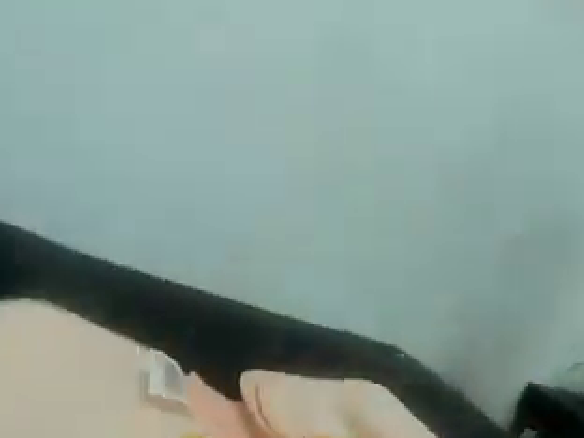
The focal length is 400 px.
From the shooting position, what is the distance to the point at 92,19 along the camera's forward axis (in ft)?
1.313

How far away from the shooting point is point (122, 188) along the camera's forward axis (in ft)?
1.545

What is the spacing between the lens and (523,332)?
2.819ft

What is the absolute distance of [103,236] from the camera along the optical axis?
0.474 metres

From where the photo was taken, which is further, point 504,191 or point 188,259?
point 504,191

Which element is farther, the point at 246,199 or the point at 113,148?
the point at 246,199

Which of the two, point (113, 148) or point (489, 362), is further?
point (489, 362)

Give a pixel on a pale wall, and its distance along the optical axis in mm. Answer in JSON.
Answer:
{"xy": [255, 58], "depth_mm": 492}

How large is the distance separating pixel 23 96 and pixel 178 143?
21.5 centimetres

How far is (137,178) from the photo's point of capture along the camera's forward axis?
47.6 cm

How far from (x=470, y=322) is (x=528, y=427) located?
0.590m

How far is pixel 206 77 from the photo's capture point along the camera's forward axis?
1.564ft

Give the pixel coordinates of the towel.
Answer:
[58,405]

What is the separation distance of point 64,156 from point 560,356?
4.541 ft

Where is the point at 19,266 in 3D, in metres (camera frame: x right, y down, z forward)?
(-0.277, 0.041, 0.332)

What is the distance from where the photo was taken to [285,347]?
482 millimetres

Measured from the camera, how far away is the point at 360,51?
0.540 meters

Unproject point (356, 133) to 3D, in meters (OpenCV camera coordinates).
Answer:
(0.095, -0.126, 0.570)

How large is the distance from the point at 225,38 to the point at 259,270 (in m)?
0.329
